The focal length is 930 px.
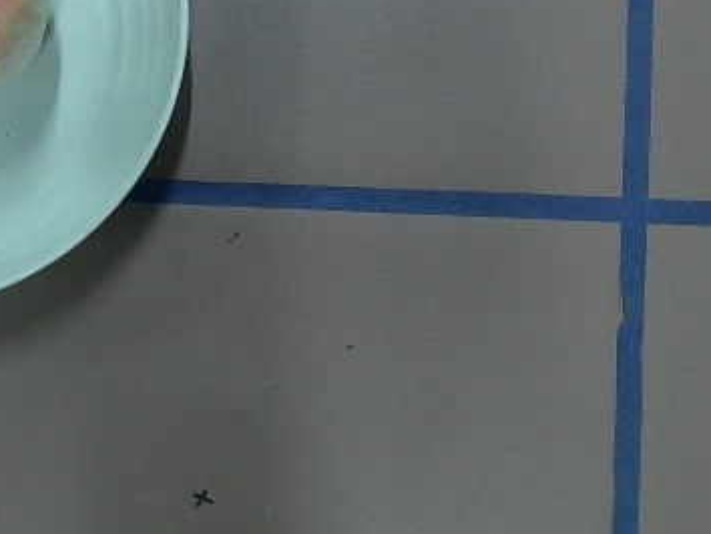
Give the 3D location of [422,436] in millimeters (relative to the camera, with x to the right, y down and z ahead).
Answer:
(26, 68, 378)

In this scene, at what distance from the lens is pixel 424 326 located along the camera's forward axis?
0.380 meters

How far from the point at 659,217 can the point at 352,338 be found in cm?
13.1

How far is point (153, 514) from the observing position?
37.2cm

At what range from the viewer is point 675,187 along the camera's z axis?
1.267 ft

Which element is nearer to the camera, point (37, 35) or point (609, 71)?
point (37, 35)

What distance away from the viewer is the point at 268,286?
0.378 meters

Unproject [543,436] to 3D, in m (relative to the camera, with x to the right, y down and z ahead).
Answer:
(0.073, 0.067, 0.379)

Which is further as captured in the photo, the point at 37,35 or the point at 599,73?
the point at 599,73

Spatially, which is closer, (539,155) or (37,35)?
(37,35)

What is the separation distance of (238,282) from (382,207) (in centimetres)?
6.6

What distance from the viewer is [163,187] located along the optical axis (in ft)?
1.241

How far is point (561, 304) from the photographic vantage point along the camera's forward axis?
382mm

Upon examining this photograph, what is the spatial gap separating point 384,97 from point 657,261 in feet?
0.416

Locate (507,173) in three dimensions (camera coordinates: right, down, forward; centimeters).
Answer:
(6.1, -3.8, 38.4)

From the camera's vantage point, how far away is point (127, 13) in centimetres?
36.7

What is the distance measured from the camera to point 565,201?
1.261 ft

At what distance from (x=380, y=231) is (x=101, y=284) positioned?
11.7 cm

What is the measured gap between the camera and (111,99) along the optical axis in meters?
0.367

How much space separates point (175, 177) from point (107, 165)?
1.18 inches

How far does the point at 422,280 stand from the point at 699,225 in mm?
111
